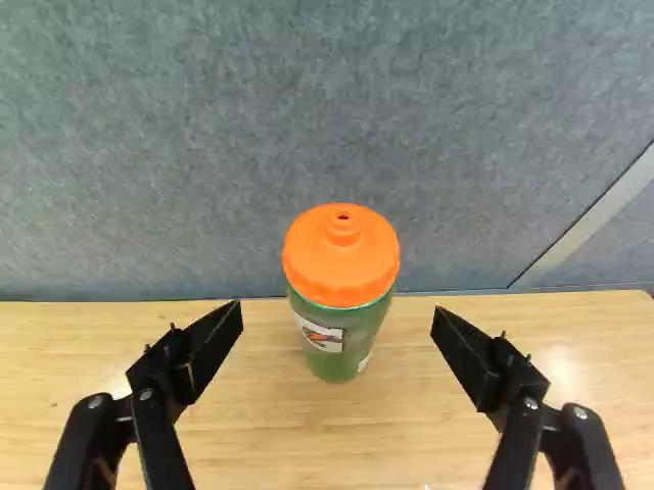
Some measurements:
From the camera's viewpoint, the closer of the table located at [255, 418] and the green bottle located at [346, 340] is the green bottle.
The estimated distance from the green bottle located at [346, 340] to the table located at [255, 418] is 169 millimetres.
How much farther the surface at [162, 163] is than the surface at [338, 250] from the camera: 79 millimetres.
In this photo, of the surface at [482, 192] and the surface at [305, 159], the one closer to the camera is the surface at [305, 159].
